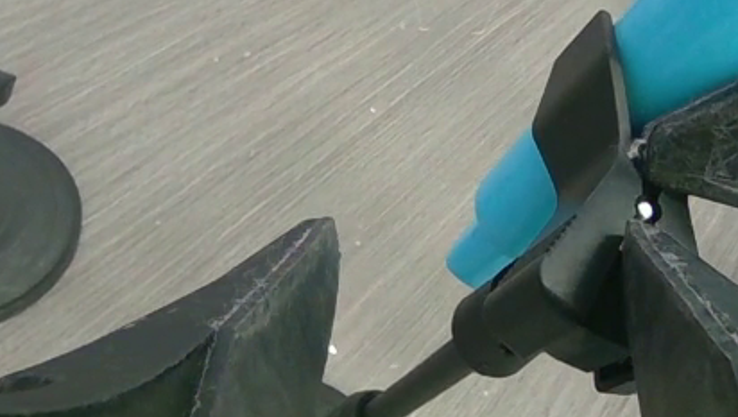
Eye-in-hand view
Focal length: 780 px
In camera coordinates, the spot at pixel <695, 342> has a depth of 3.5 in.
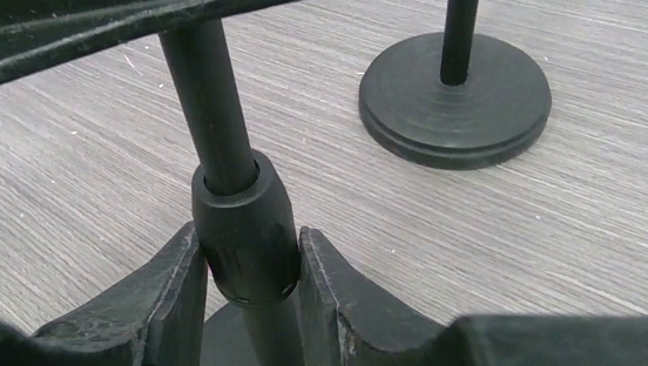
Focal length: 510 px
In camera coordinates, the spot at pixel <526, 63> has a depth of 13.0 in.
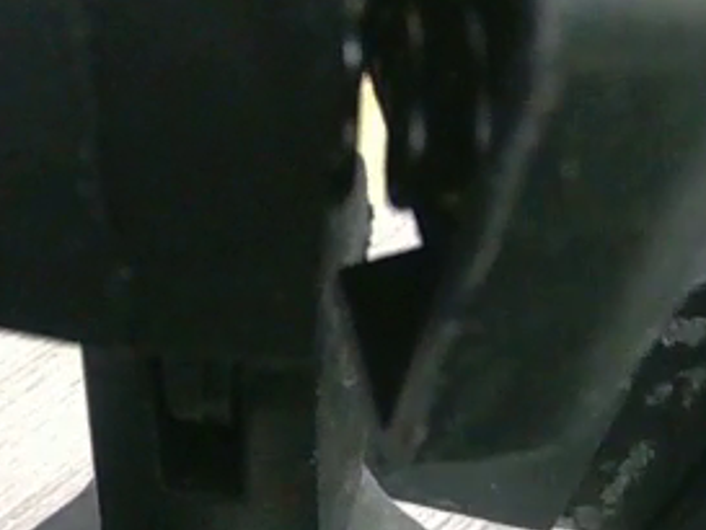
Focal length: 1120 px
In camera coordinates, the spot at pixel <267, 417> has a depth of 3.0 in.
